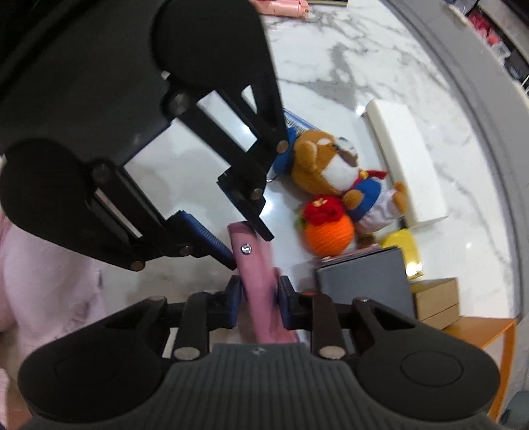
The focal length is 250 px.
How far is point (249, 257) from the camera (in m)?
0.14
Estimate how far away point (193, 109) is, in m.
0.09
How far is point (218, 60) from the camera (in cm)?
7.8
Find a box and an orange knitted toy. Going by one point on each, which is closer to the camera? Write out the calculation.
Box: at (436, 299), depth ≈ 16.6 cm
Orange knitted toy: at (329, 230), depth ≈ 19.2 cm
Compare the depths: 16.6 < 19.2
Answer: box
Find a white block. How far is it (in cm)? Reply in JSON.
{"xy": [397, 133], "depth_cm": 23.2}
